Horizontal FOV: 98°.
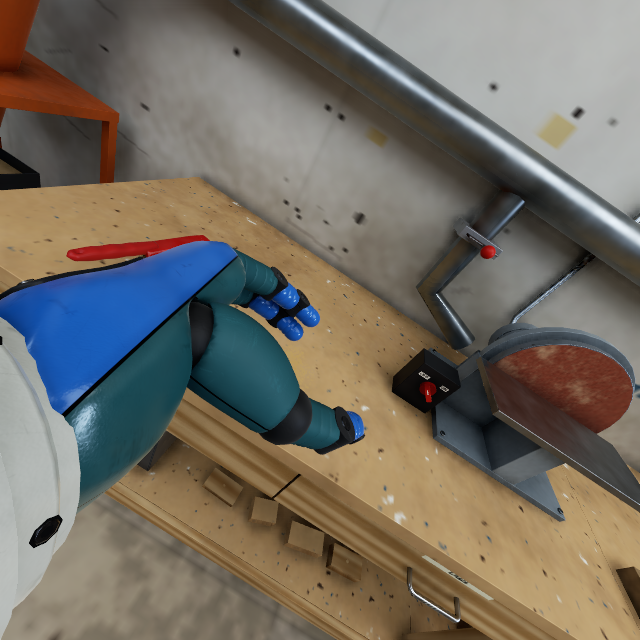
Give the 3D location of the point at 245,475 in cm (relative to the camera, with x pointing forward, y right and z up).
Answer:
(55.0, -14.7, -30.8)

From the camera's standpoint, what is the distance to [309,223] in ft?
3.249

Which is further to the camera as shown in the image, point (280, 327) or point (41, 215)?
point (41, 215)

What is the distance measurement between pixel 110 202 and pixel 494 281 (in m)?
1.112

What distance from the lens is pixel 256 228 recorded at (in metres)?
0.956

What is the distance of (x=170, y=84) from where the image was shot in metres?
0.905

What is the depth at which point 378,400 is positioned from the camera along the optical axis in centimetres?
63.8

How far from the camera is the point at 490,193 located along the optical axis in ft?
2.617

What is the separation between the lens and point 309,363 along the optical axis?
0.614 meters

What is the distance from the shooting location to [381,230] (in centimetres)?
93.1

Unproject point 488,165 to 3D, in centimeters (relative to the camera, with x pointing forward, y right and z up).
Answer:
(67.1, 40.7, 37.3)

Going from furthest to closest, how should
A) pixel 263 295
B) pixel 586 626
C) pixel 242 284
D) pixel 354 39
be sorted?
pixel 354 39 → pixel 586 626 → pixel 263 295 → pixel 242 284

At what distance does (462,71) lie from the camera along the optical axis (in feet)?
2.283

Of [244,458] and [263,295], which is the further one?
[244,458]

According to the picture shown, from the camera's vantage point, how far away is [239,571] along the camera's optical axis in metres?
0.859

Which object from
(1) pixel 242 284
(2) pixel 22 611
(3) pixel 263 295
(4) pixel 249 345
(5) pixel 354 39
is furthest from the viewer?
(2) pixel 22 611

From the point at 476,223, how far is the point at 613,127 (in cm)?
35.2

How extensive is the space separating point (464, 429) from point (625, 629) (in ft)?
1.355

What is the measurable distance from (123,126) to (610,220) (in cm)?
152.7

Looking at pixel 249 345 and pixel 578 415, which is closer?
pixel 249 345

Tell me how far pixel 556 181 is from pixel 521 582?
2.699 ft

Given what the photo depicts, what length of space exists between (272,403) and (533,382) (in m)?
0.759

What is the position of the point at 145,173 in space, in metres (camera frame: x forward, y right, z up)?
(1.083, -0.681, 0.571)
